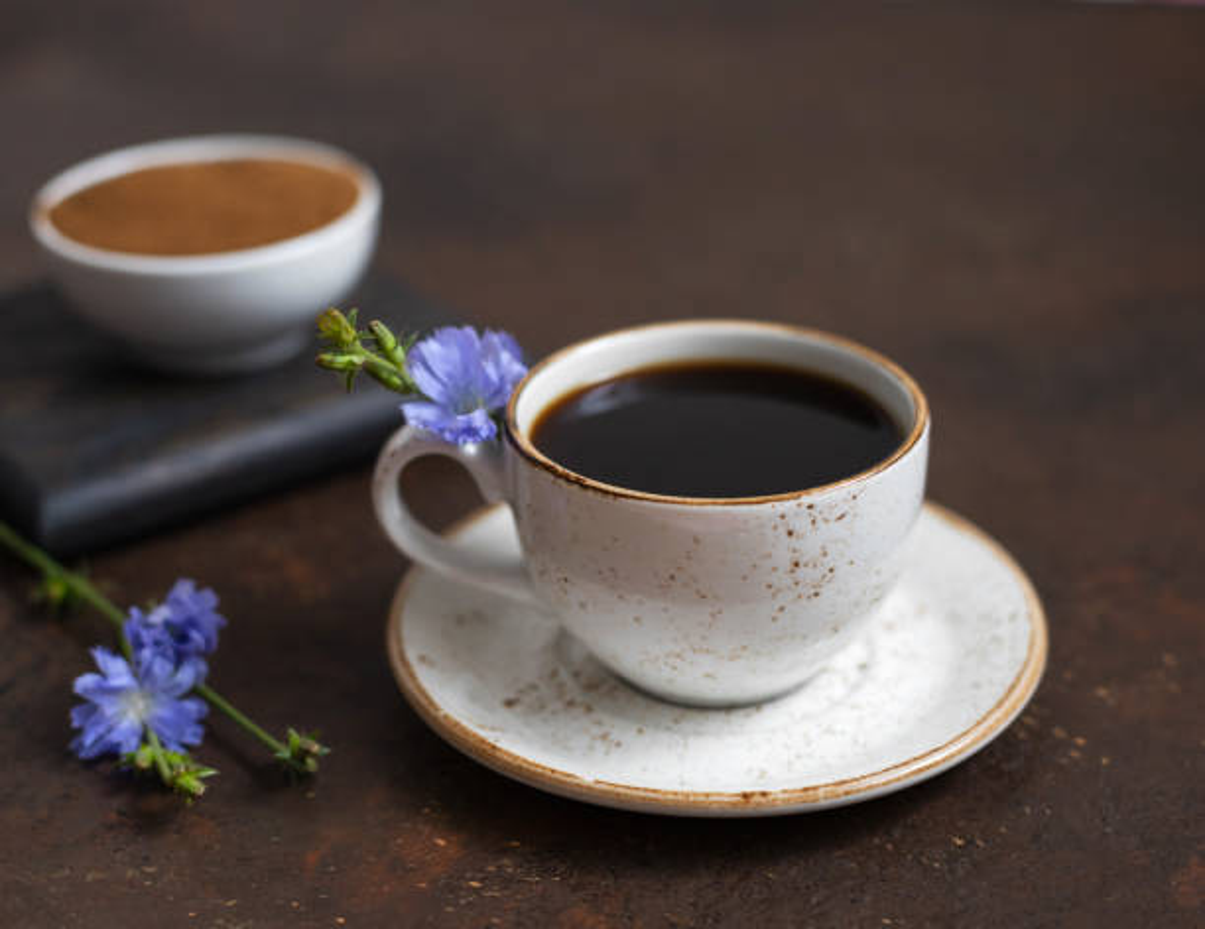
[request] Give me a length estimate for the white ceramic saucer at column 737, row 752. Report lengths in centimeters.
[reply] I'd put the white ceramic saucer at column 737, row 752 at 14.4 cm.
[request] From this photo, how wide is the white ceramic cup at column 688, row 550? Report lengths in centimeters.
[reply] Around 8.4 cm, I'd say.
[request] Report the longest visible dimension of the dark coffee in cup at column 717, row 430. Report lengths in centimeters.
[reply] It comes to about 8.7 cm.
[request] please estimate depth for the dark coffee in cup at column 717, row 430
Report lengths in centimeters.
[reply] Looks like 55.7 cm.
[request] What would a ruler say the saucer rim at column 759, row 796 is, lengthwise? Report lengths in centimeters.
[reply] Roughly 13.0 cm.
[request] Give me a length estimate for the cup rim at column 721, row 500. Report lengths in centimeters.
[reply] Estimated 9.4 cm.
